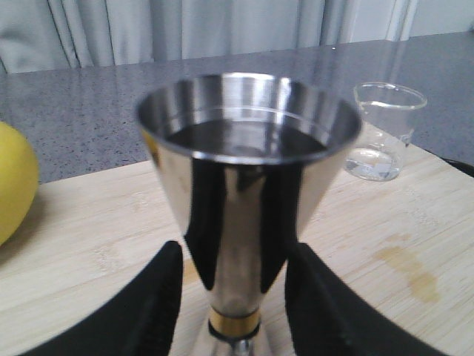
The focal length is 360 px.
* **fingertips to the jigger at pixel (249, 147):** 48 mm
